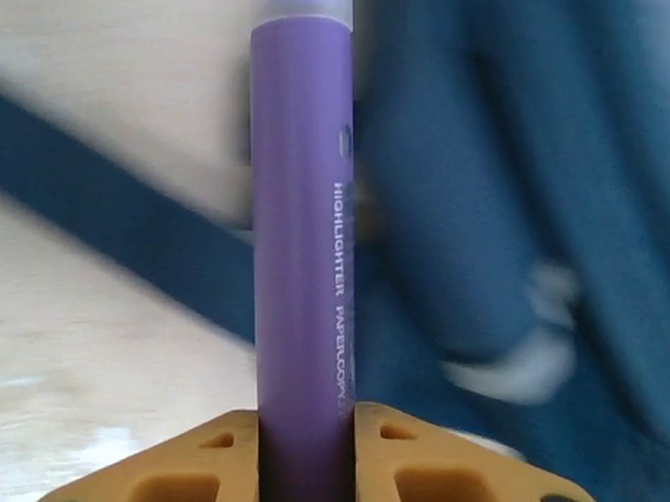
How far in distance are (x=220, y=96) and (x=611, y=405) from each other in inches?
6.37

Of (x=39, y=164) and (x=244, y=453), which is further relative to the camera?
(x=39, y=164)

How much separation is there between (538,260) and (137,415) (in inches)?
4.96

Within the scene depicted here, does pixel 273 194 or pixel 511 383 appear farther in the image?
pixel 511 383

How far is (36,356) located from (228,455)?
9.6cm

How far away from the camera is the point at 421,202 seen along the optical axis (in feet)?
0.513

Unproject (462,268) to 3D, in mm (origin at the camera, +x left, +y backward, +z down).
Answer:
(-35, -157, 5)

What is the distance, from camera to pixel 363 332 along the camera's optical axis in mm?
171

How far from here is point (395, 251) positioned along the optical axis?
6.55 inches

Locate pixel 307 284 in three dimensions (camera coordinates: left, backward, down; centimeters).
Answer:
(0.4, -7.7, 0.5)

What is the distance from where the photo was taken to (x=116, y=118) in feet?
0.499

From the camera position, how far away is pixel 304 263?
7.7 centimetres

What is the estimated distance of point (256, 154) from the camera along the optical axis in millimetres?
79

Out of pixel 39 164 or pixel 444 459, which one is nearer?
pixel 444 459

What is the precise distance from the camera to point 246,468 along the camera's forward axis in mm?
71

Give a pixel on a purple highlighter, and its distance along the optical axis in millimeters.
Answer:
(302, 205), 77 millimeters

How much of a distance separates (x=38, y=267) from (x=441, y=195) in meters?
0.110

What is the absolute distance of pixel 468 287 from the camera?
0.519ft
